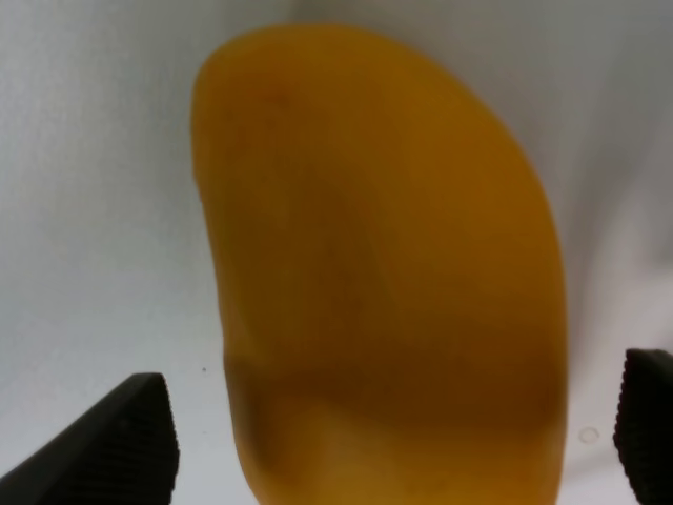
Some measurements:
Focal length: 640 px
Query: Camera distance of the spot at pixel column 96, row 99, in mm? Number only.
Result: 143
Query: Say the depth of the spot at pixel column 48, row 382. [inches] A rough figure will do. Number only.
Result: 7
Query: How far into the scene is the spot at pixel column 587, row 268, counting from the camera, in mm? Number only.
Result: 165
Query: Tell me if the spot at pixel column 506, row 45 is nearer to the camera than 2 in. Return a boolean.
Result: False
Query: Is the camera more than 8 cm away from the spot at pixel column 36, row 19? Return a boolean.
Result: True
